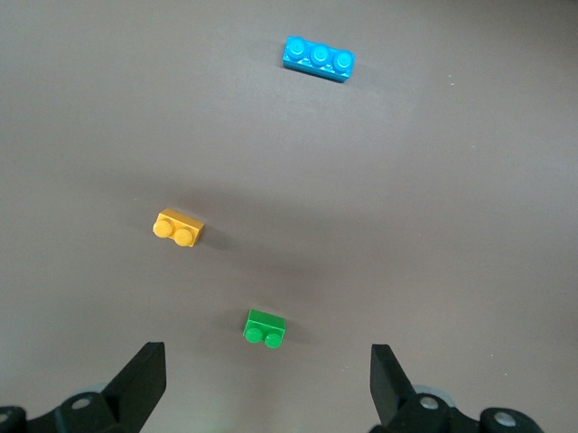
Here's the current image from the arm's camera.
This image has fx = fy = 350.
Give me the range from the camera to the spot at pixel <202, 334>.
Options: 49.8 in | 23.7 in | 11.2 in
23.7 in
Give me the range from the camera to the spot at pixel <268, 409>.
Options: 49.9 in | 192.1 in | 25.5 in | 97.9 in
25.5 in
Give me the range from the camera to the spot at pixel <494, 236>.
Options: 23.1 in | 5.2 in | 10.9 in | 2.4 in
23.1 in
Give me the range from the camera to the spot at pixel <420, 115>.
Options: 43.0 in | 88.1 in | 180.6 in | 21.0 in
21.0 in
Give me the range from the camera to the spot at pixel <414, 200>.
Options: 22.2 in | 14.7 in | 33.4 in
22.2 in
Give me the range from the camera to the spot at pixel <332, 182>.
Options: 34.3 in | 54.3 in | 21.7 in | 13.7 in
21.7 in
